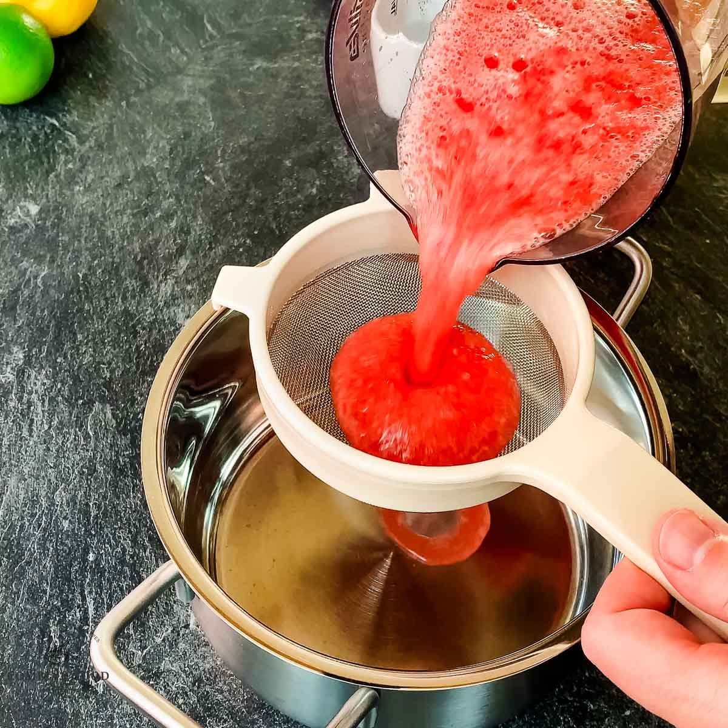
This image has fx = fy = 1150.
depth to the stainless steel saucepan seen at x=340, y=559:
0.44 m
depth reading for the fine mesh sieve seen at x=399, y=294:
0.45 m
the point at x=113, y=90 depth beyond the point at x=14, y=473:
0.13 m
camera depth of the saucepan handle seen at x=636, y=280:
0.46 m
viewer distance to the point at x=541, y=539:
0.45 m
the point at x=390, y=305 camera distance:
0.45 m
